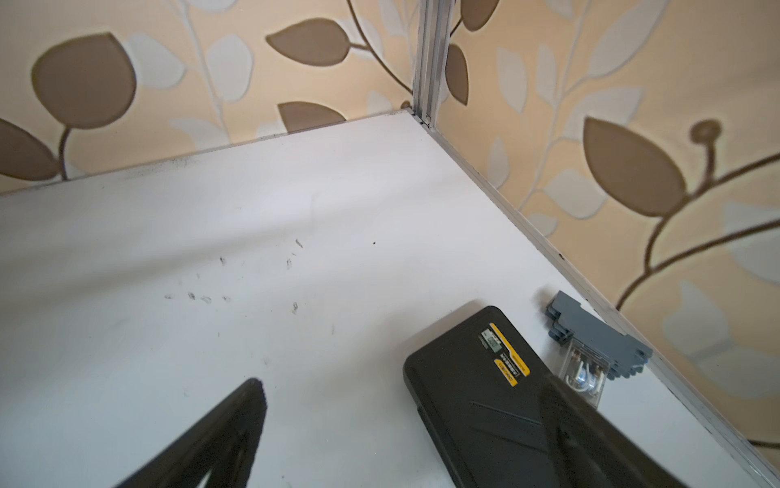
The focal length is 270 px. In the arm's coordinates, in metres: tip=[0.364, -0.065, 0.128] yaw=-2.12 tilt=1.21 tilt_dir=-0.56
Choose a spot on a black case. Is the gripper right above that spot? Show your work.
Black case: pixel (486, 393)
Going straight down, the gripper lands at: (394, 453)
Gap right in the picture ≈ 0.064 m
Gap up in the picture ≈ 0.031 m
Picture right, in the arm's axes = (cos(yaw), sin(yaw)) = (cos(-2.12), sin(-2.12)) = (-0.522, -0.853)
Picture up, in the arm's axes = (-sin(yaw), cos(yaw)) = (0.853, -0.522)
Move = gap right × picture right + gap up × picture up = 0.064 × (-0.522, -0.853) + 0.031 × (0.853, -0.522) = (-0.007, -0.071) m
Target = tip + move = (0.364, -0.065) + (-0.007, -0.071) = (0.357, -0.136) m
Length of the move = √((-0.007)² + (-0.071)²) = 0.071 m
Lined up (within 0.02 m)? 0.071 ≥ 0.02, so no
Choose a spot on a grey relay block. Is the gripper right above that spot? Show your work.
Grey relay block: pixel (590, 337)
Going straight down, the gripper lands at: (394, 453)
Gap right in the picture ≈ 0.165 m
Gap up in the picture ≈ 0.074 m
Picture right, in the arm's axes = (cos(yaw), sin(yaw)) = (cos(-2.12), sin(-2.12)) = (-0.522, -0.853)
Picture up, in the arm's axes = (-sin(yaw), cos(yaw)) = (0.853, -0.522)
Move = gap right × picture right + gap up × picture up = 0.165 × (-0.522, -0.853) + 0.074 × (0.853, -0.522) = (-0.023, -0.179) m
Target = tip + move = (0.364, -0.065) + (-0.023, -0.179) = (0.341, -0.244) m
Length of the move = √((-0.023)² + (-0.179)²) = 0.180 m
Lined up (within 0.02 m)? 0.180 ≥ 0.02, so no
